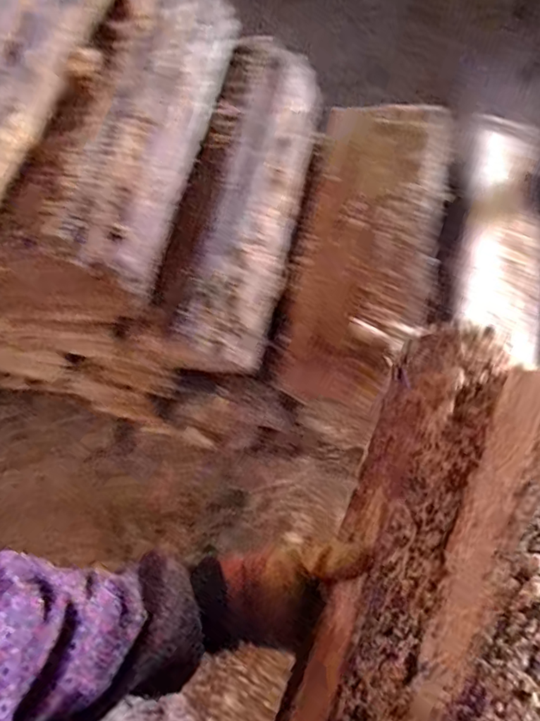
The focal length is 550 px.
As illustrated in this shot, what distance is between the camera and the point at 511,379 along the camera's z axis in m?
0.420

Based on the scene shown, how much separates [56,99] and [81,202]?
0.584 ft

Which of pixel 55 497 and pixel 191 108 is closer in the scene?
pixel 191 108

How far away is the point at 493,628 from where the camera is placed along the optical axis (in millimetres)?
332

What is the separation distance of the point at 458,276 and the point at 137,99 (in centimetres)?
51.3

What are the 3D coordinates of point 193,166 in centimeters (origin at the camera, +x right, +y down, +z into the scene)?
(-11.4, -28.7, 81.1)

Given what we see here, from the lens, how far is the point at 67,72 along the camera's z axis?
72.1 cm

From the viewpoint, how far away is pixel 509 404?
1.342ft

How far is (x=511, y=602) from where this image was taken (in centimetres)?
33.3

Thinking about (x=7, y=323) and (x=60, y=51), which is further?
(x=7, y=323)

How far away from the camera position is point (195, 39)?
0.835 meters

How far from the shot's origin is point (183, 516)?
1.413 meters

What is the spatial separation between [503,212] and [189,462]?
0.922 meters

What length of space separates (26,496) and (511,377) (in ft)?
4.363

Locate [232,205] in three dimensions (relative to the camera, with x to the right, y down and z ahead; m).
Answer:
(-0.054, -0.227, 0.801)

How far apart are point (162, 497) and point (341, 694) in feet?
3.639

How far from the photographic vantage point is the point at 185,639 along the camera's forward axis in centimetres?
39.2

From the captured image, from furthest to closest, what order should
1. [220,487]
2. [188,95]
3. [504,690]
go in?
[220,487] → [188,95] → [504,690]

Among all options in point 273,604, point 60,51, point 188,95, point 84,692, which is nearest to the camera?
point 84,692

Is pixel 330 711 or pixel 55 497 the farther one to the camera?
pixel 55 497

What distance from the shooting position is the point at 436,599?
0.368 meters

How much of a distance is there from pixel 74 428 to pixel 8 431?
6.72 inches

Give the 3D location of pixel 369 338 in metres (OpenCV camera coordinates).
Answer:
(0.131, -0.029, 0.715)
